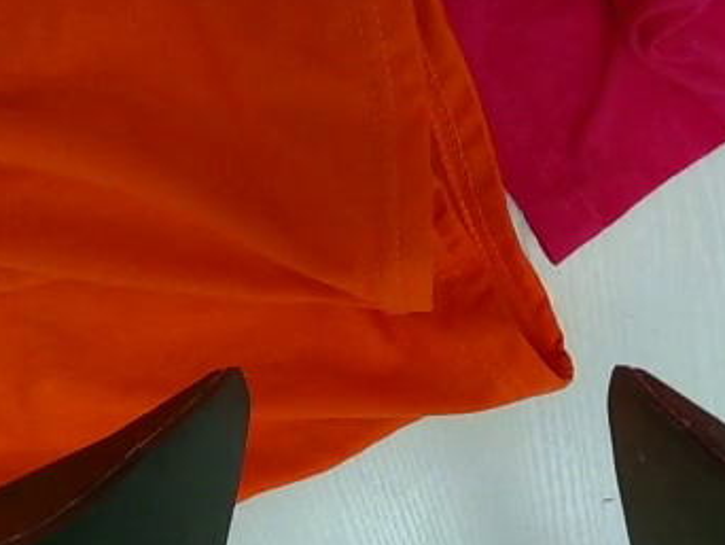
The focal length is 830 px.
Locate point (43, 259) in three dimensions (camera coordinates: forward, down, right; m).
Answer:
(0.272, -0.004, -0.101)

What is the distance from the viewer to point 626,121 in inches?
10.95

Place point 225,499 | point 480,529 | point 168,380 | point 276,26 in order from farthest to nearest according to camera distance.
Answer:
1. point 480,529
2. point 168,380
3. point 276,26
4. point 225,499

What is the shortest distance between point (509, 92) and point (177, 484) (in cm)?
19.5

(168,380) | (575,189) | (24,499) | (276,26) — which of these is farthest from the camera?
(168,380)

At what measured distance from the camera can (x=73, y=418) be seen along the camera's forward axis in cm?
31.1

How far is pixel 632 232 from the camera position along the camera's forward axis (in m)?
0.300

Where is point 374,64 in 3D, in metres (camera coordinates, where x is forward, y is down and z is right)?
(0.256, -0.064, 0.004)

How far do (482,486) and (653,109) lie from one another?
167 millimetres

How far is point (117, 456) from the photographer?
0.105m

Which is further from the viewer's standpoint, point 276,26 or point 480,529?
point 480,529

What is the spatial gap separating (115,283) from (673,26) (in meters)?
0.191

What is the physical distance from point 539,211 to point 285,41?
0.339 ft

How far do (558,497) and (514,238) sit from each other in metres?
0.126

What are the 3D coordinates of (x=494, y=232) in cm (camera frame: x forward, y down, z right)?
(28.9, -1.4, 4.7)

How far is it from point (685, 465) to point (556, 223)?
19.2 cm

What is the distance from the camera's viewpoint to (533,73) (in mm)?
269

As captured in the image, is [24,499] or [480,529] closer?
[24,499]

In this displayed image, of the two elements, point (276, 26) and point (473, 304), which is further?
point (473, 304)

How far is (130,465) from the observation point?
0.101 meters

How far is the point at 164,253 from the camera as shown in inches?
10.62

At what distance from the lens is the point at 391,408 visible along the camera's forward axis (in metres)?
0.306

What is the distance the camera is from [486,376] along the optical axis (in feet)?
0.969
